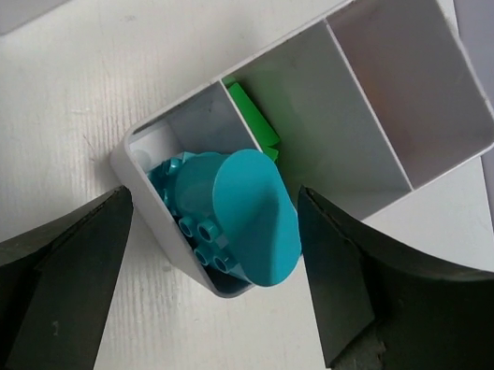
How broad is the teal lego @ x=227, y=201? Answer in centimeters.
5 centimeters, roughly.

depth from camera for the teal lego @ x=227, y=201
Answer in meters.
That's 0.15 meters.

